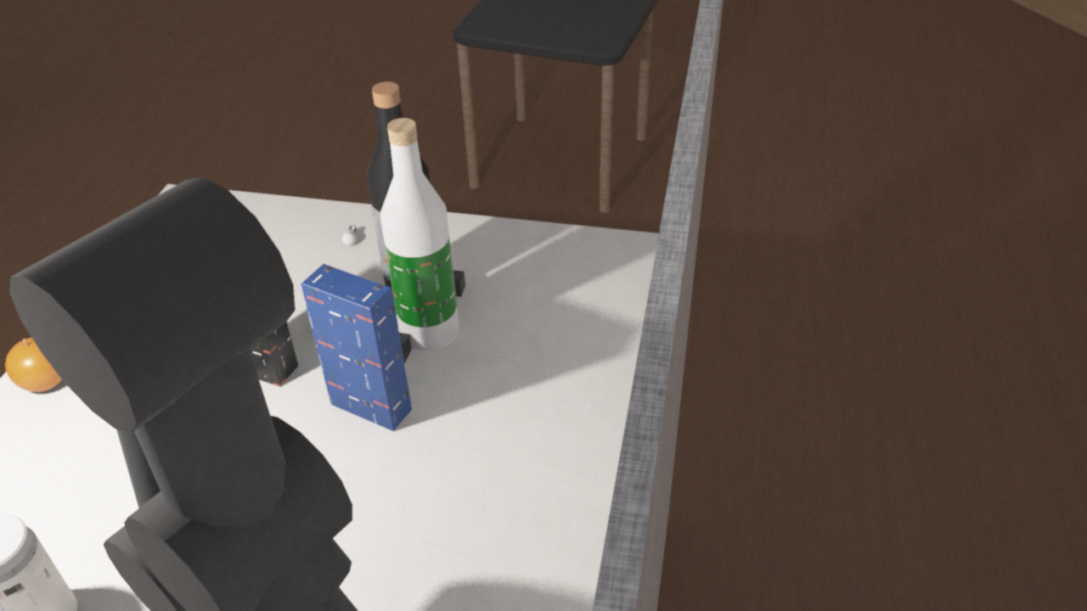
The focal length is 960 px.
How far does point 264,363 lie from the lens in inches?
44.88

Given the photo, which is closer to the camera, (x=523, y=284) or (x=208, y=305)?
(x=208, y=305)

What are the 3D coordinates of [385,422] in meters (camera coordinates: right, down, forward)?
(-0.181, 0.134, 1.098)

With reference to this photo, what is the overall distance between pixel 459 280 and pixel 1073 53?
9.218 feet

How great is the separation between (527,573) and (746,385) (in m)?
1.225

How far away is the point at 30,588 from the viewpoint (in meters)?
0.860

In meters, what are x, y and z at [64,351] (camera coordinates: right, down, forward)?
(-0.253, 0.024, 0.506)

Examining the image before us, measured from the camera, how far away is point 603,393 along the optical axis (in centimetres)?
114.0

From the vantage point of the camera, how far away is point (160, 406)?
508 millimetres

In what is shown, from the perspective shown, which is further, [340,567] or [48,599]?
[48,599]

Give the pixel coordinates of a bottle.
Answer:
(418, 247)

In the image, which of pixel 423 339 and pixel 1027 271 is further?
pixel 1027 271

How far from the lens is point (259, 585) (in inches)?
23.89

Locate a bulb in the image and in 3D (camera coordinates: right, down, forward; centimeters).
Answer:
(350, 236), at (-27.3, -9.8, 135.4)

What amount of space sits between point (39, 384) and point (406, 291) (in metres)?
0.447

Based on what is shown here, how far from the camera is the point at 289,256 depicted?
1.351 metres

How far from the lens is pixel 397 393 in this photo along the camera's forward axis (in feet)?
3.554

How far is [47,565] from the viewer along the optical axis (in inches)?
34.56

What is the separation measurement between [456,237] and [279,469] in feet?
2.597
